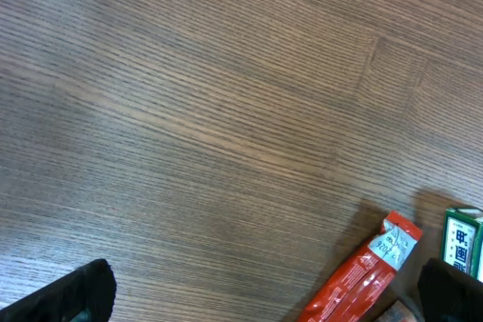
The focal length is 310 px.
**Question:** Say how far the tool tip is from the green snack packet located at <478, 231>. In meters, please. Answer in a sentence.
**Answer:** From the fingertips, the distance to the green snack packet located at <478, 231> comes to 0.157 m.

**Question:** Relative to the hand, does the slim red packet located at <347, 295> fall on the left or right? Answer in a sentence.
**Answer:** Relative to the gripper, the slim red packet located at <347, 295> is on the right.

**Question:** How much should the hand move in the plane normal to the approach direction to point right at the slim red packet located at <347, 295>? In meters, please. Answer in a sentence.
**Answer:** In gripper coordinates, pointing the fingers straight at the slim red packet located at <347, 295> calls for a shift of 0.051 m right and 0.089 m down.

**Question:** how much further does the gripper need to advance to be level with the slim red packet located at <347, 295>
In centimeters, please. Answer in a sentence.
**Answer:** In the pointing direction, the distance still to close between the jaws and the slim red packet located at <347, 295> is 7.0 cm.

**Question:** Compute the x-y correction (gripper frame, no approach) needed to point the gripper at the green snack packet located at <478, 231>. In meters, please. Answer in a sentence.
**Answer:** To line the gripper up with the green snack packet located at <478, 231> in its own frame, it should move 0.128 m right and 0.045 m down.

